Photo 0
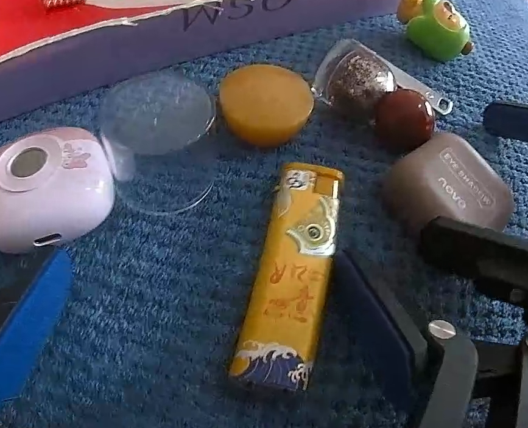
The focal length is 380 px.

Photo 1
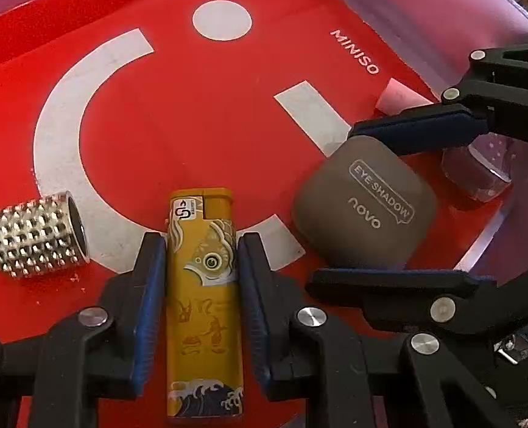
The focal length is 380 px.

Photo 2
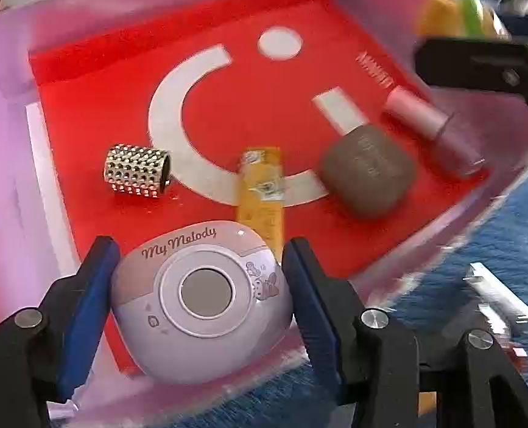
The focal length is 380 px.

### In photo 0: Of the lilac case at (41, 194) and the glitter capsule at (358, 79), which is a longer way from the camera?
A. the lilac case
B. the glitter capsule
B.

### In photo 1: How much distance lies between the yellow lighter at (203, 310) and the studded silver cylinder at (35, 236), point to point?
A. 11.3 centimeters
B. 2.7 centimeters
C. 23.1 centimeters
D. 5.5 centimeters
D.

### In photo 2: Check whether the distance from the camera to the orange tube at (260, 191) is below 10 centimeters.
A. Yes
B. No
B.

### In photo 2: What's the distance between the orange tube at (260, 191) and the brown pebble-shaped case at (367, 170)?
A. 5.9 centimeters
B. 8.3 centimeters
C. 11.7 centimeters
A.

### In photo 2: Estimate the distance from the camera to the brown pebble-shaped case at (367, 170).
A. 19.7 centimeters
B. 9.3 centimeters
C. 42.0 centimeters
A.

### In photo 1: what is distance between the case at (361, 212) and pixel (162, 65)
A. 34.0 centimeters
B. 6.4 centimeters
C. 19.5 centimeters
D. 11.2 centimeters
D.

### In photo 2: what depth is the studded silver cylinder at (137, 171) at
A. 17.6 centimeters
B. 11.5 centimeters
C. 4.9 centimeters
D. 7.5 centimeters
A.

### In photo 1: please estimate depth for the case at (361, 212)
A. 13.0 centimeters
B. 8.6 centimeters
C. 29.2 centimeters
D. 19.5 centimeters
A.

